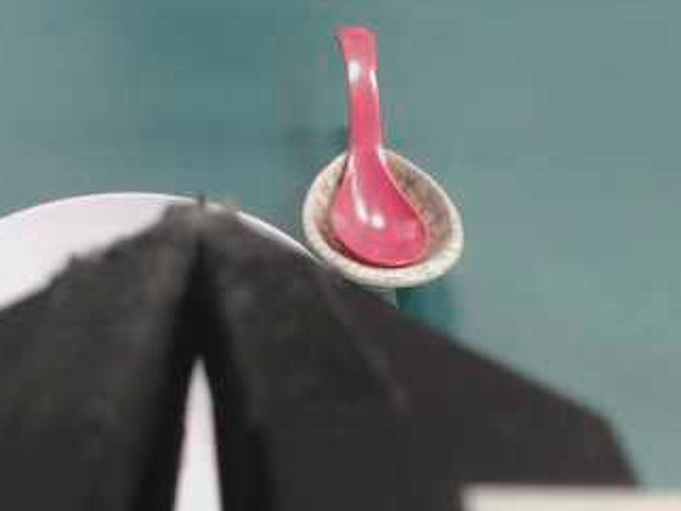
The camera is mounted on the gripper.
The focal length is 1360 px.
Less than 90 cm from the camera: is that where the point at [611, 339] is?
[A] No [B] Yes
B
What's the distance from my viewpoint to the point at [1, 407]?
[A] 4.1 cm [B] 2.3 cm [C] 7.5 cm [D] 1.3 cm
C
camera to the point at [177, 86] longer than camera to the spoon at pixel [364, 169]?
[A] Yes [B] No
A
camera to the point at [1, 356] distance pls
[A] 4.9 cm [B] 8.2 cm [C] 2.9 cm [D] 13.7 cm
B
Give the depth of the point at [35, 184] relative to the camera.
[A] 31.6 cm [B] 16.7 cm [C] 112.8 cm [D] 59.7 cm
D
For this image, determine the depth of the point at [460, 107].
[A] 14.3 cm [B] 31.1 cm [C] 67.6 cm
C
